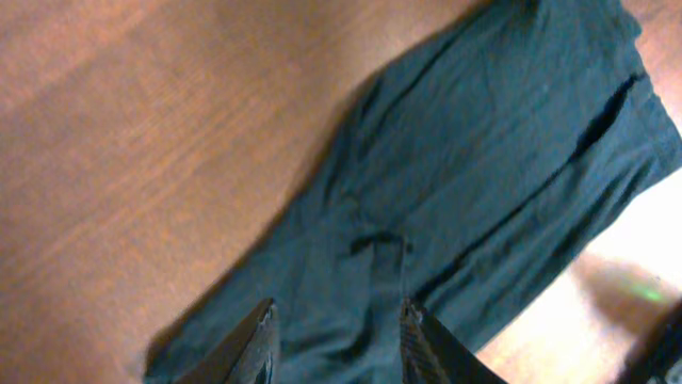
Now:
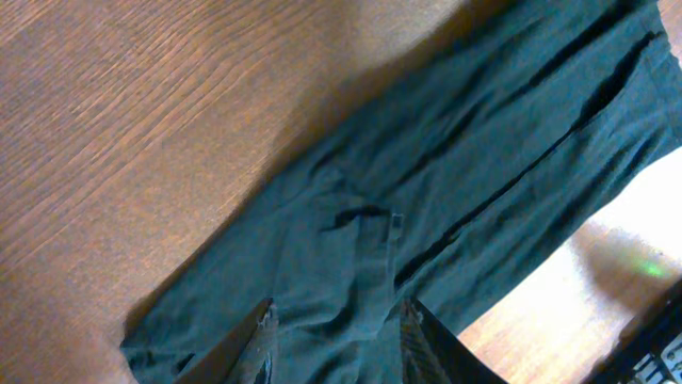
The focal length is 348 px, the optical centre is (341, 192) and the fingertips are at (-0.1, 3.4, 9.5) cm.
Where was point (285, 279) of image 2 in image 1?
[303, 306]
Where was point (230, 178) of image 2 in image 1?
[256, 205]
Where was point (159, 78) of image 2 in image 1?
[195, 112]
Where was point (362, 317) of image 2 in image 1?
[378, 342]
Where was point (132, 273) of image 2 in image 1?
[158, 298]
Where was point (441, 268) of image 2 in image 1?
[453, 292]
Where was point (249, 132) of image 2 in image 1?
[275, 162]
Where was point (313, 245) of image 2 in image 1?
[330, 272]
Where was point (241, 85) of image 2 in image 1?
[269, 119]
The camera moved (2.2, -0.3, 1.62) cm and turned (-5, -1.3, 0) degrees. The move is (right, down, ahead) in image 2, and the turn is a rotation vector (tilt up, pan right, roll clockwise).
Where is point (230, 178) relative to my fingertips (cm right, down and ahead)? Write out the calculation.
In image 1: (256, 205)
Lens distortion: small
With the camera's turn undone = (256, 205) rotated by (5, 1.3, 0) degrees = (264, 175)
Disparity in x = 264 - 230 = 34 px
Pixels from centre = 264 - 341 = -77 px
Depth = (focal length * move right - pixels from centre * move ahead) / disparity = (348 * 2.2 - (-77) * 1.62) / 34 = (765.6 - (-124.74)) / 34 = 890.34 / 34 = 26.2 cm
Right of the camera = (x - centre x) * depth / focal length = (230 - 341) * 26.2 / 348 = -8.4 cm
Down from the camera = (y - centre y) * depth / focal length = (178 - 192) * 26.2 / 348 = -1.1 cm
Offset = (right, down, depth) - fingertips = (-8.4, -1.1, 26.2) - (-0.1, 3.4, 9.5) = (-8.3, -4.5, 16.7) cm
Would closing now pinch that exact spot? no
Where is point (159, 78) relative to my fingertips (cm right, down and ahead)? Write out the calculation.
In image 1: (195, 112)
Lens distortion: small
With the camera's turn undone = (195, 112) rotated by (5, 1.3, 0) degrees = (201, 80)
Disparity in x = 201 - 159 = 42 px
Pixels from centre = 201 - 341 = -140 px
Depth = (focal length * move right - pixels from centre * move ahead) / disparity = (348 * 2.2 - (-140) * 1.62) / 42 = (765.6 - (-226.8)) / 42 = 992.4 / 42 = 23.6 cm
Right of the camera ~ -12.5 cm
Down from the camera ~ -7.9 cm
Offset = (right, down, depth) - fingertips = (-12.5, -7.9, 23.6) - (-0.1, 3.4, 9.5) = (-12.4, -11.3, 14.1) cm
Would closing now pinch that exact spot? no
